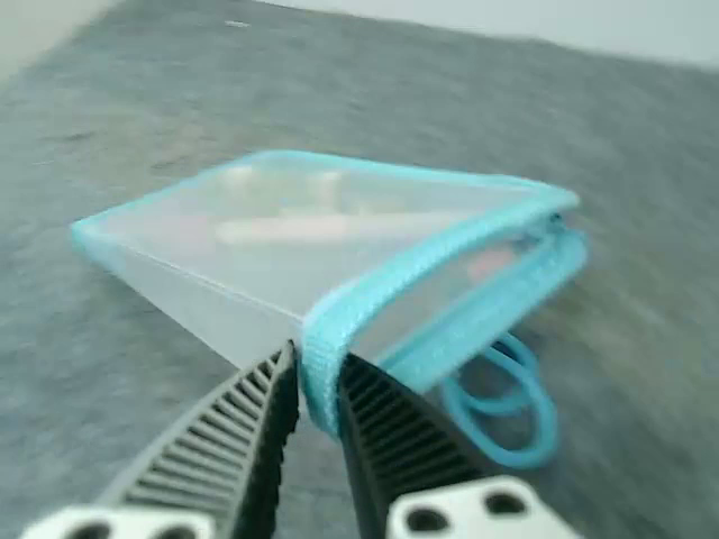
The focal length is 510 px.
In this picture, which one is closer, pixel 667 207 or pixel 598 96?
pixel 667 207

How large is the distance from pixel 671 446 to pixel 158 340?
8.42 inches

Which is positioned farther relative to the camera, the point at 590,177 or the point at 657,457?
the point at 590,177

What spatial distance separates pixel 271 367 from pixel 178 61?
314 mm

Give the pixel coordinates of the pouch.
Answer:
(215, 275)

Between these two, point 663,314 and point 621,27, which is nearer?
point 663,314

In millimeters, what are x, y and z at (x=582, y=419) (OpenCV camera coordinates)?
(88, 58, 199)

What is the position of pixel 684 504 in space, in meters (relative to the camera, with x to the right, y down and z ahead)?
(0.117, 0.084, 0.180)

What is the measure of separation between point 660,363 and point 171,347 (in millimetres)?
209

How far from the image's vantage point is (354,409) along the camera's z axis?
0.339 feet

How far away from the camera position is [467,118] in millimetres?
311

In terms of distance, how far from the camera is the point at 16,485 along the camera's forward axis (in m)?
0.195

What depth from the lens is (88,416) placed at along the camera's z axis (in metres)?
0.210

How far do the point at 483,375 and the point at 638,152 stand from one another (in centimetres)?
17.5

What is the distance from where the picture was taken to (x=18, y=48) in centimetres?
50.9

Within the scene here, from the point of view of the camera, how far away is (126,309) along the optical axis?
23.9cm

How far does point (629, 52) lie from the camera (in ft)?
1.146

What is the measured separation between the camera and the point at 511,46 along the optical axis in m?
0.360
